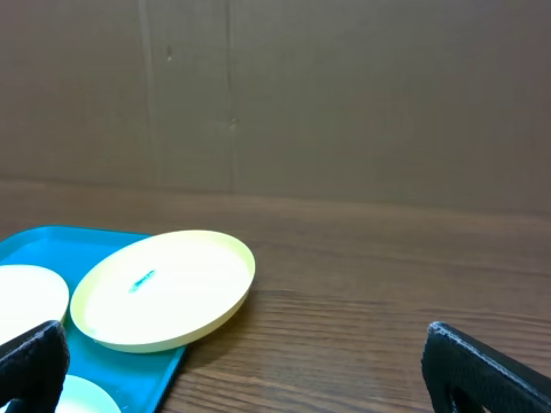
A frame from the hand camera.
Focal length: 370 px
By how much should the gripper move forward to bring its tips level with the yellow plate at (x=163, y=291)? roughly 9.8 in
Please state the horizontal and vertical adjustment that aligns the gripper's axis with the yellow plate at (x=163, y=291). 3.4 in to the left, 7.0 in down
